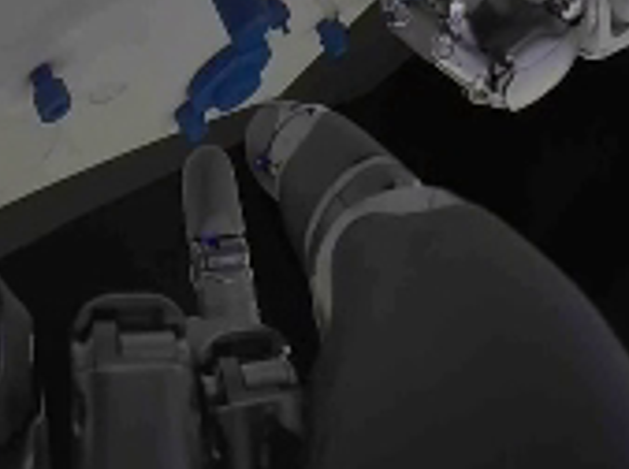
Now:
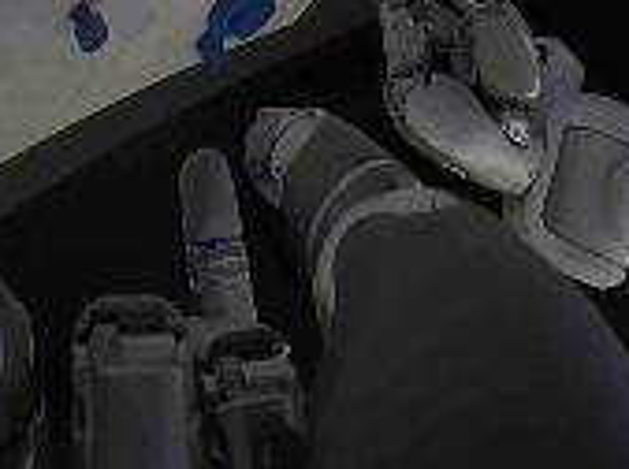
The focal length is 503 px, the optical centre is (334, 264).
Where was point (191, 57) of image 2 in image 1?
[167, 128]
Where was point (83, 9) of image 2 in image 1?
[44, 72]
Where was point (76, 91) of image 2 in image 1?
[38, 158]
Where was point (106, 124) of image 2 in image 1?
[76, 192]
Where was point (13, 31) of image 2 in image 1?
out of view
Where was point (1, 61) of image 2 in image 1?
out of view
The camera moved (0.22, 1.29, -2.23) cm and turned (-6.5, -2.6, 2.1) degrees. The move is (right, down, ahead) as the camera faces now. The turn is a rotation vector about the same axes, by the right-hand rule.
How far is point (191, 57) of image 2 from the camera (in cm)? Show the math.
Match in image 1: (167, 128)
Lens distortion: too large to triangulate
Estimated depth ~ 35.7 cm
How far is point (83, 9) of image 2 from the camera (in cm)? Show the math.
Match in image 1: (44, 72)
Lens distortion: too large to triangulate
Estimated depth ~ 17.1 cm
